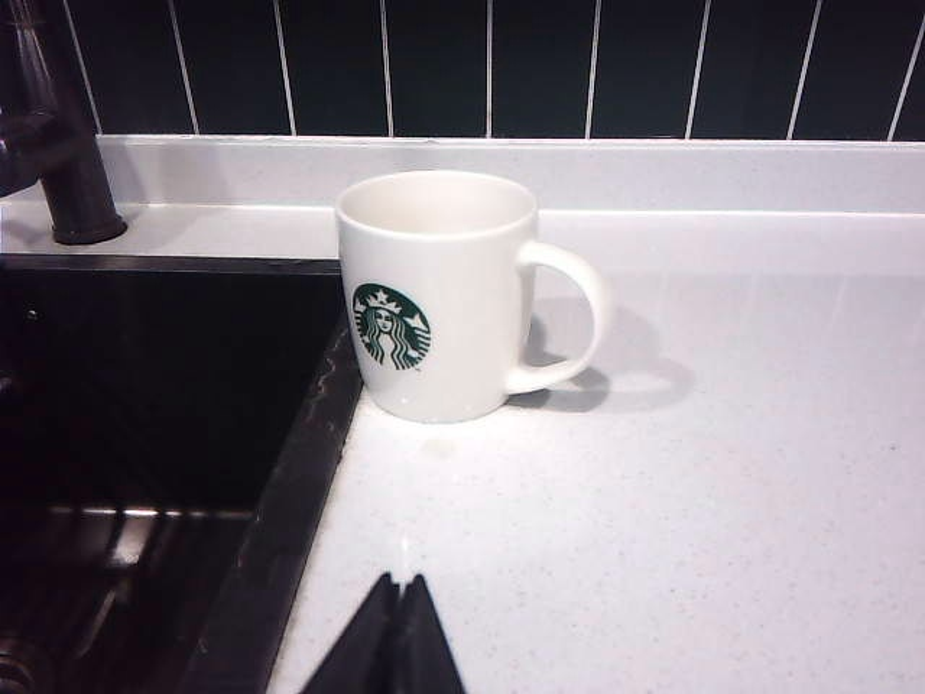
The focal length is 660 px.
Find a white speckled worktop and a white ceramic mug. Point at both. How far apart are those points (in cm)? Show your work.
White speckled worktop: at (694, 477), depth ≈ 26.4 cm
White ceramic mug: at (441, 297), depth ≈ 25.5 cm
Gap in the image plane ≈ 12.4 cm
Depth gap = 26.4 - 25.5 = 0.9 cm
Straight-line distance = sqrt(gap in the image plane^2 + depth gap^2) = sqrt(12.4^2 + 0.9^2) = 12.4 cm
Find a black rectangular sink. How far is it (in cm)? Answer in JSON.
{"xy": [159, 376], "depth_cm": 46.2}
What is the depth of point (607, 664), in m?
0.20
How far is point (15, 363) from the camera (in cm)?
44.0
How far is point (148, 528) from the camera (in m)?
0.50
